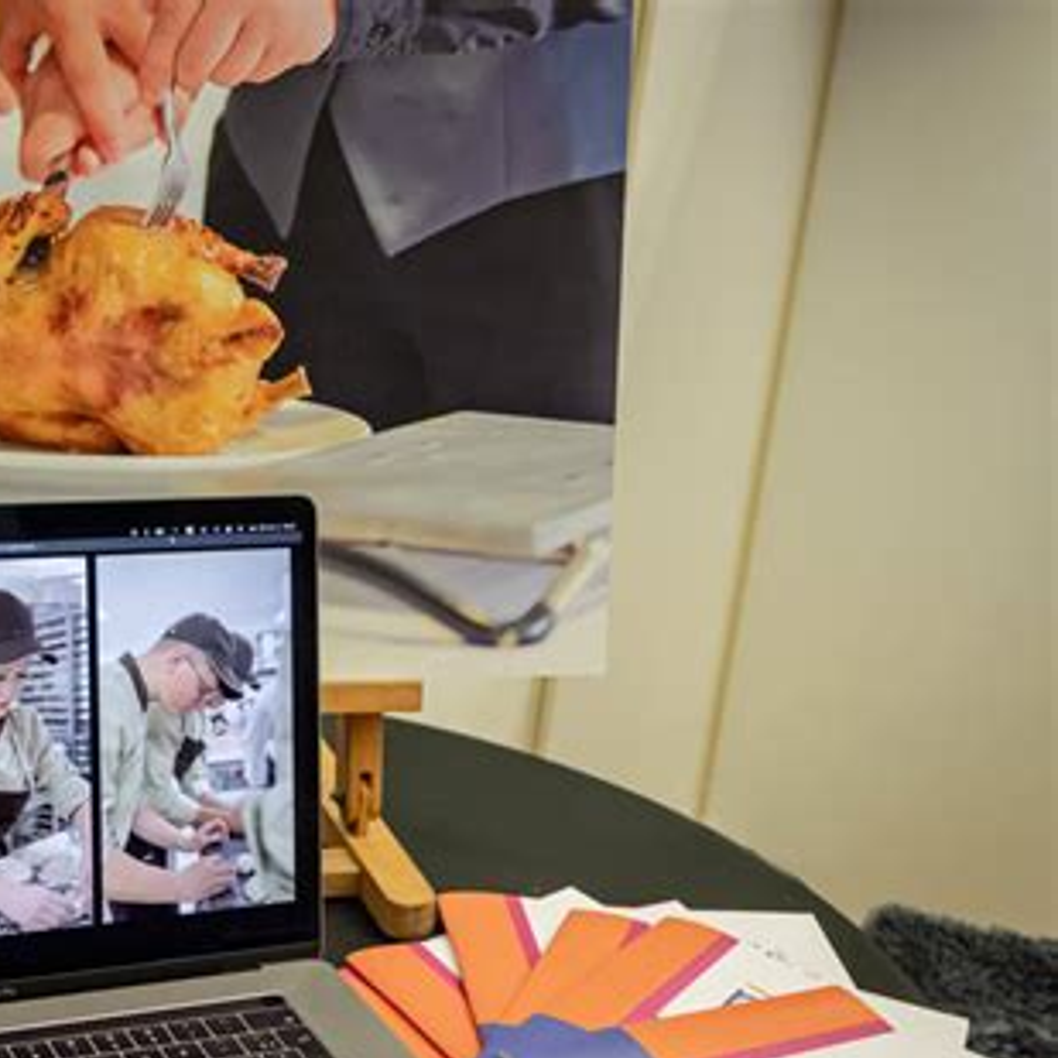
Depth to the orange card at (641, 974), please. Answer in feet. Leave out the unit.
4.5
